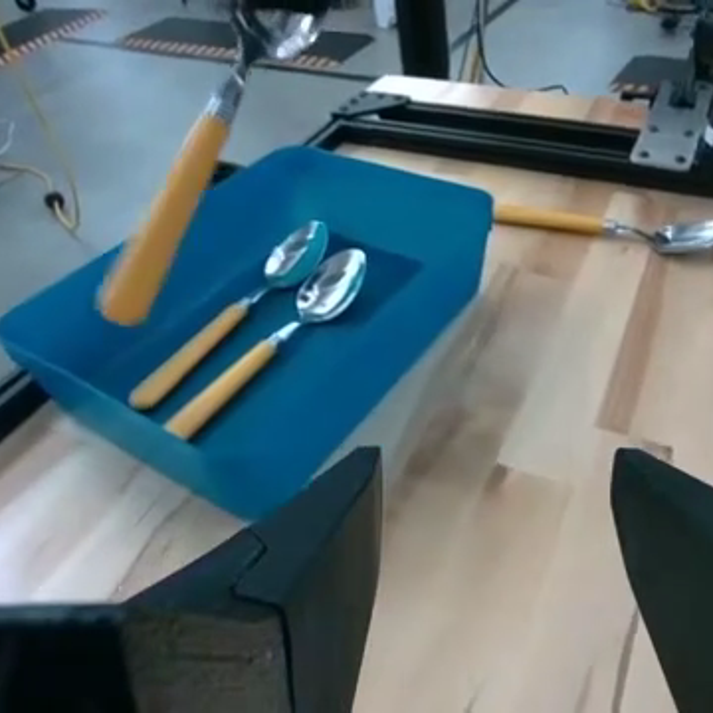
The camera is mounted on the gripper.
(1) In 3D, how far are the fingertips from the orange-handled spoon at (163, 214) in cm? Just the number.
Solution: 21.9
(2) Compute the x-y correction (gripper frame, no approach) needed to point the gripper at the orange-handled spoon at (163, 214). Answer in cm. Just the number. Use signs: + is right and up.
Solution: -12.8, 2.2
